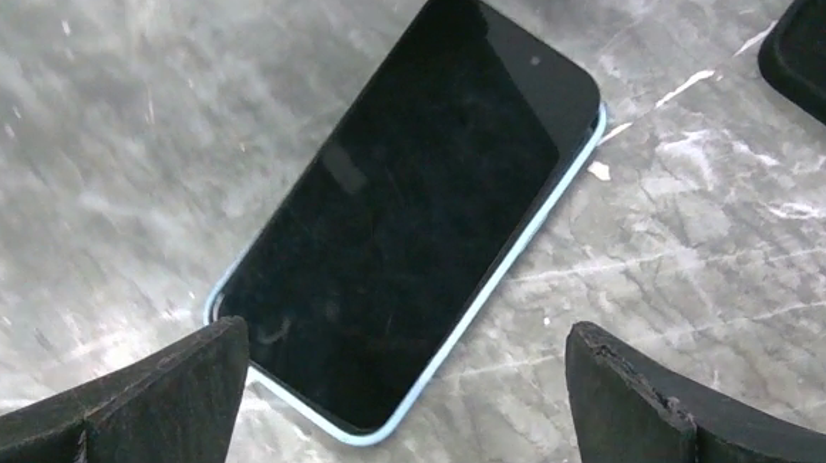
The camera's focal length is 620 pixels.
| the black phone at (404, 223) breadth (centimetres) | 8 |
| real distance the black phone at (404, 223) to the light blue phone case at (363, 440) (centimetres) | 7 |
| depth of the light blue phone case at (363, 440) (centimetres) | 20 |
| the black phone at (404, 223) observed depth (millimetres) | 212 |
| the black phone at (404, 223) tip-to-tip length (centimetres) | 15 |
